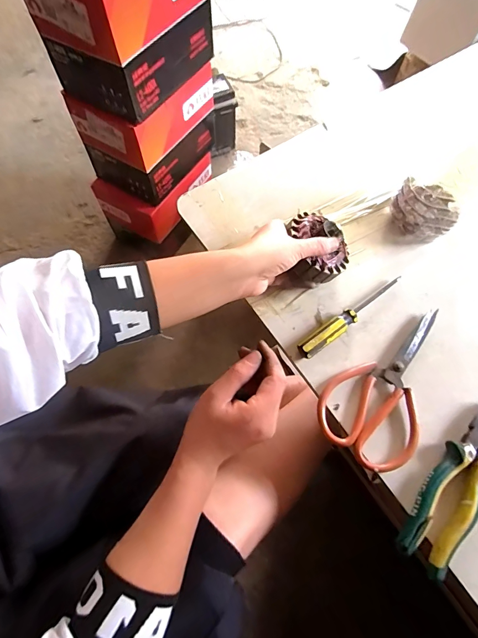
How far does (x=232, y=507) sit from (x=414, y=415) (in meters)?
0.228

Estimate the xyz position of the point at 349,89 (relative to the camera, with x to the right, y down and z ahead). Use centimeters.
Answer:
(38.7, -80.5, 125.6)

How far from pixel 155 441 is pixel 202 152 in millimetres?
715

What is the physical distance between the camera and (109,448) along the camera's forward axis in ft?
1.284

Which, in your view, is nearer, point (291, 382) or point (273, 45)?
point (291, 382)

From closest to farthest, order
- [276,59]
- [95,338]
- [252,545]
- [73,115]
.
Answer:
[95,338] < [252,545] < [73,115] < [276,59]

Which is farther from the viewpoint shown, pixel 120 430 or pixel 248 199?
pixel 248 199

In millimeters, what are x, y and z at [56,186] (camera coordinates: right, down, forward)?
(-576, -415, 1126)

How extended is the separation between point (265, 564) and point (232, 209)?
2.316 feet

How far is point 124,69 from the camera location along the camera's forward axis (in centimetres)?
56.5

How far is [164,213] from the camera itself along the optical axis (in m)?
0.862

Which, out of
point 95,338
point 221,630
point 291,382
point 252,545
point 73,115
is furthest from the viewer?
point 73,115

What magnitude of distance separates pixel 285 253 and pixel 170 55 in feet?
1.657

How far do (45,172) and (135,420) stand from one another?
3.471 feet

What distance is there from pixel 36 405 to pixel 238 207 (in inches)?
14.42

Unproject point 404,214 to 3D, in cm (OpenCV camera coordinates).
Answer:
(22.5, -14.2, 48.6)

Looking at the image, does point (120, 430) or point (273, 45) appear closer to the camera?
point (120, 430)

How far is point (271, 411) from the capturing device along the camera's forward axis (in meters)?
0.327

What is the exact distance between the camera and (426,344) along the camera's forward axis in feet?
1.425

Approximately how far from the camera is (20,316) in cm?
27.4

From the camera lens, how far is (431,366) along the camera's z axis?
1.403ft

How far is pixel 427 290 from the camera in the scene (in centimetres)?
46.0

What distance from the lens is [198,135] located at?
0.824 m
